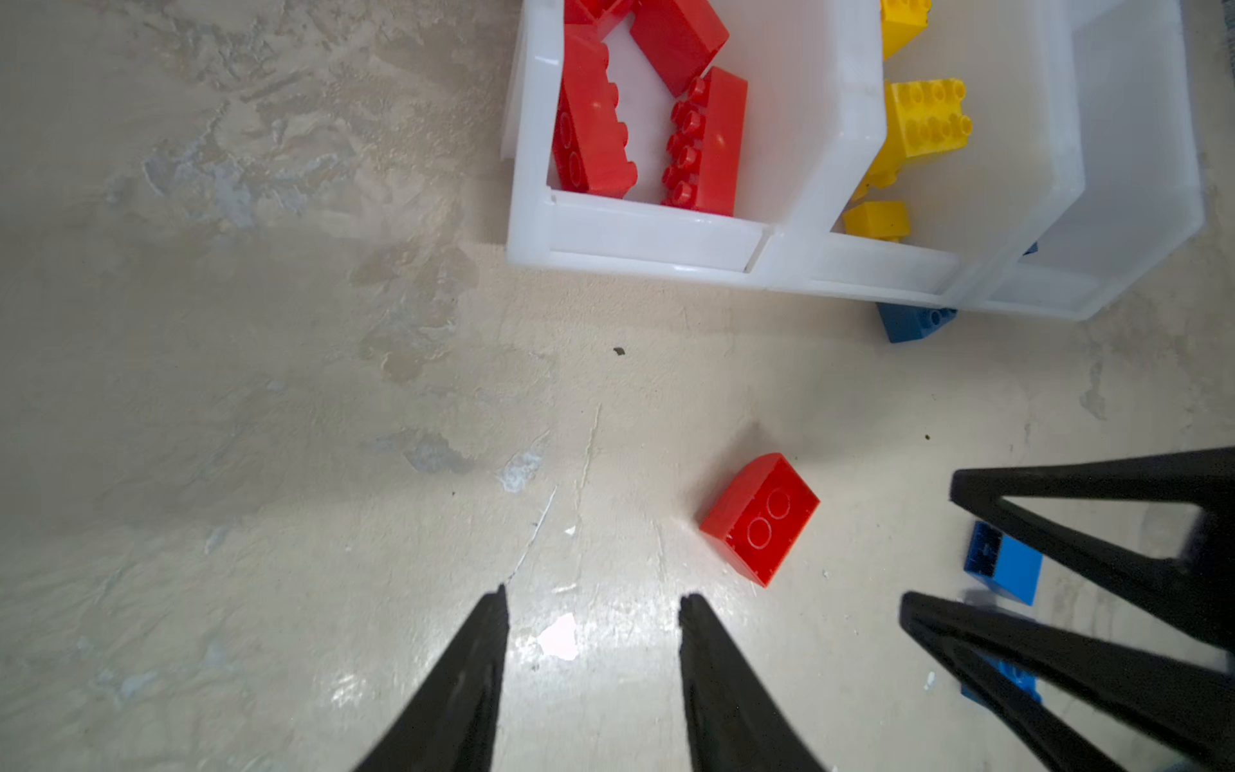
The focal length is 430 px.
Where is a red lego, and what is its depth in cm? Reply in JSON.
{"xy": [761, 513], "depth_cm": 19.6}
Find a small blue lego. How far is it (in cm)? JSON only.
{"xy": [1001, 561], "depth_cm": 25.0}
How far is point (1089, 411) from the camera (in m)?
0.312
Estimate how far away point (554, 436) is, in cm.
19.1
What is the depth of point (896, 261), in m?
0.205
